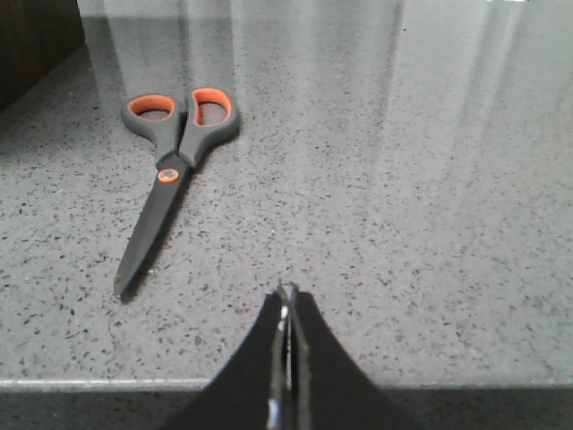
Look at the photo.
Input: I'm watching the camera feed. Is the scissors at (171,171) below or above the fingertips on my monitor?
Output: In the shot, the scissors at (171,171) is above the fingertips.
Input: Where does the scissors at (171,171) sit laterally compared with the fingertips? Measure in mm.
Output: 54 millimeters to the left to line up with the scissors at (171,171).
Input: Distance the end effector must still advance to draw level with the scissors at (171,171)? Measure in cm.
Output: Around 9.7 centimeters to go.
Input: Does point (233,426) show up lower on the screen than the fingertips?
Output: Yes.
